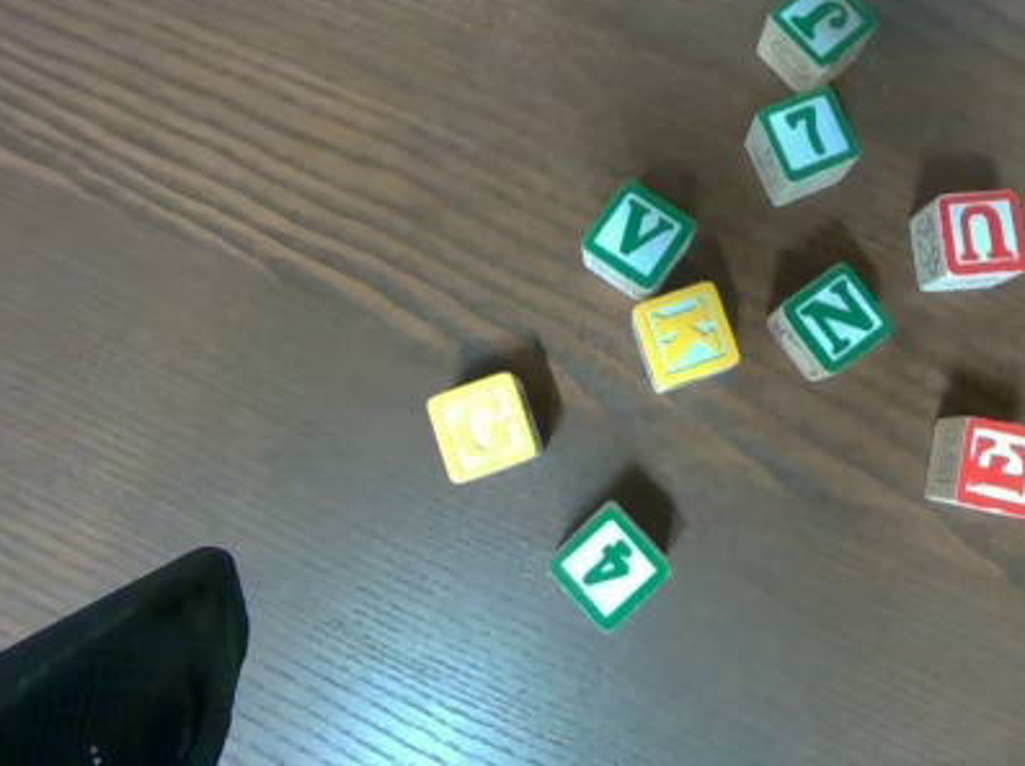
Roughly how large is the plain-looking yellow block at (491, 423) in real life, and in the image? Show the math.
Actual size: about 3.2 cm
Opposite edges: (437, 442), (528, 412)
Size in pixels = sqrt((528 - 437)^2 + (442 - 412)^2) = 96 px
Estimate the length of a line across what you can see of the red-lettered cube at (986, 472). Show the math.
Actual size: about 3.0 cm
Opposite edges: (981, 509), (995, 420)
Size in pixels = sqrt((995 - 981)^2 + (509 - 420)^2) = 90 px
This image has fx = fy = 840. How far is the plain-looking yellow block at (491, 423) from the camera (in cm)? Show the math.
Distance from the camera = focal length * actual size / size in pixels = 840 * 3.2 / 96 = 28.0 cm
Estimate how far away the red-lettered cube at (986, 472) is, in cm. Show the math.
Distance from the camera = focal length * actual size / size in pixels = 840 * 3.0 / 90 = 28.0 cm
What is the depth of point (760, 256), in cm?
32.5
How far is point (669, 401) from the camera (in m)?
0.314
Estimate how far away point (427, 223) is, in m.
0.324
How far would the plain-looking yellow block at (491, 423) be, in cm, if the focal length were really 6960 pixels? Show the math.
Distance from the camera = focal length * actual size / size in pixels = 6960 * 3.2 / 96 = 232.0 cm
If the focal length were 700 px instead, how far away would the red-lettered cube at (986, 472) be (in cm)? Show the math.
Distance from the camera = focal length * actual size / size in pixels = 700 * 3.0 / 90 = 23.3 cm
